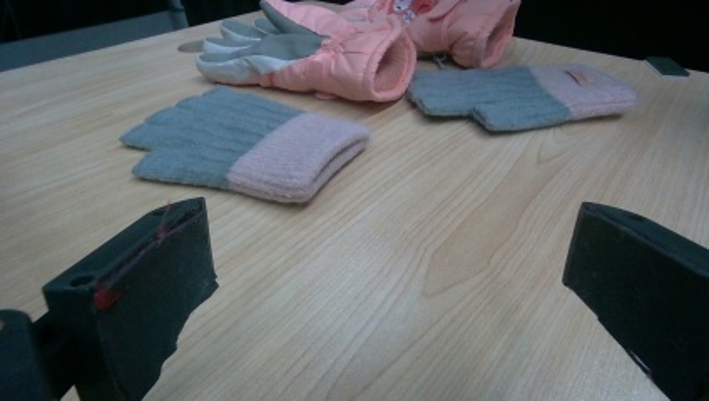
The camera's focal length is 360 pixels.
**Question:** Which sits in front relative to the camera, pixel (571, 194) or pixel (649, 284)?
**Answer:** Pixel (649, 284).

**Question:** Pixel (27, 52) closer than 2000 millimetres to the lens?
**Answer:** Yes.

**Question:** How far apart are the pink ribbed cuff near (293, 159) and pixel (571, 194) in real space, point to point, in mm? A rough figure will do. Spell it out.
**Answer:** One hundred fifty-six millimetres.

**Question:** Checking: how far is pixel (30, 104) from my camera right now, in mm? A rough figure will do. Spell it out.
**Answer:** Three hundred six millimetres.

